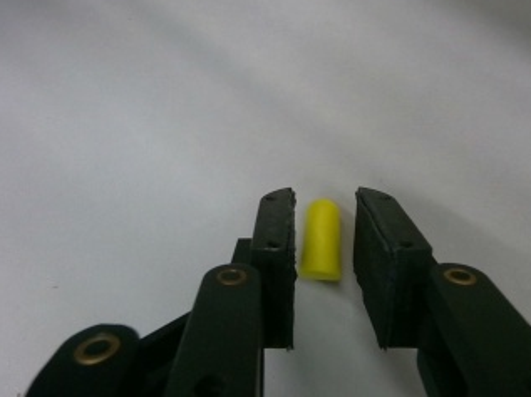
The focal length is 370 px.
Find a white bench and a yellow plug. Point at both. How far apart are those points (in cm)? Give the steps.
White bench: at (109, 121), depth ≈ 14.3 cm
Yellow plug: at (322, 242), depth ≈ 10.4 cm
Offset in the image plane ≈ 9.1 cm
Depth offset = 14.3 - 10.4 = 3.9 cm
Straight-line distance = sqrt(offset in the image plane^2 + depth offset^2) = sqrt(9.1^2 + 3.9^2) = 9.9 cm
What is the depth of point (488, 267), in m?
0.11
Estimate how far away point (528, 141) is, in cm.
12.1
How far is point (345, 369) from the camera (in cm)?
10.4
